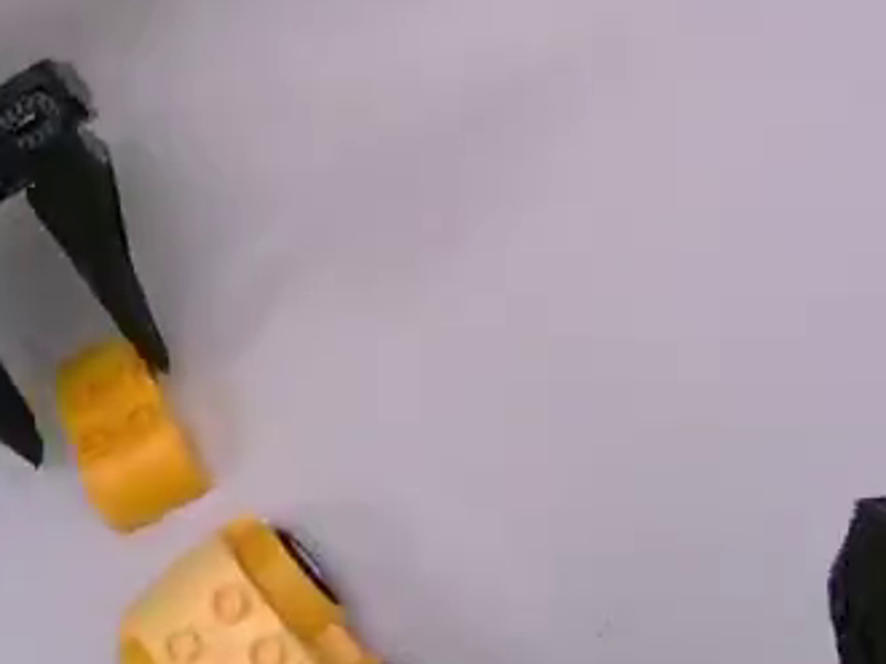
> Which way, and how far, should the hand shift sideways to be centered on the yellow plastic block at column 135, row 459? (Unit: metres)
0.063 metres to the left, approximately.
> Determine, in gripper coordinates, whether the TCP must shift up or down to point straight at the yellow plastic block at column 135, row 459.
It's down in the gripper's frame.
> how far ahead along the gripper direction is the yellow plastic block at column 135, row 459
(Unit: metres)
About 0.179 metres along the axis.
